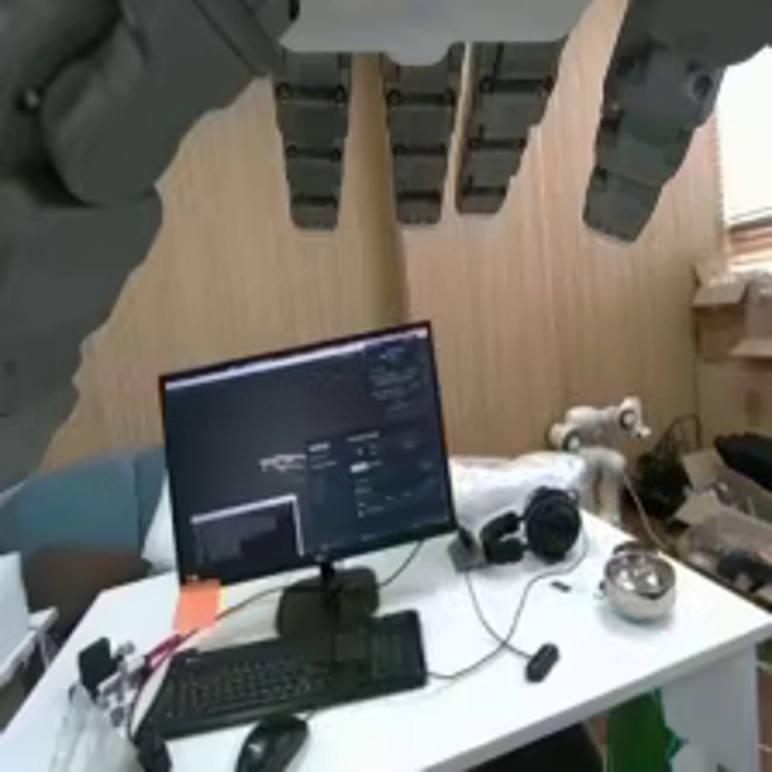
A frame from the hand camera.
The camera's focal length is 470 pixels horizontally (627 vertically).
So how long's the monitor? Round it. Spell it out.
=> fifty-four centimetres
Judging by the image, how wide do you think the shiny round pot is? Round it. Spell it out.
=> eleven centimetres
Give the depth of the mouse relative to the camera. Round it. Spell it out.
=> sixty centimetres
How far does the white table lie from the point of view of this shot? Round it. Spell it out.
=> sixty-five centimetres
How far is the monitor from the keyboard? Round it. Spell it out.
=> thirty centimetres
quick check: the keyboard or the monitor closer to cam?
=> the keyboard
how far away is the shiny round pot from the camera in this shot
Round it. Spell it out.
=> seventy-seven centimetres
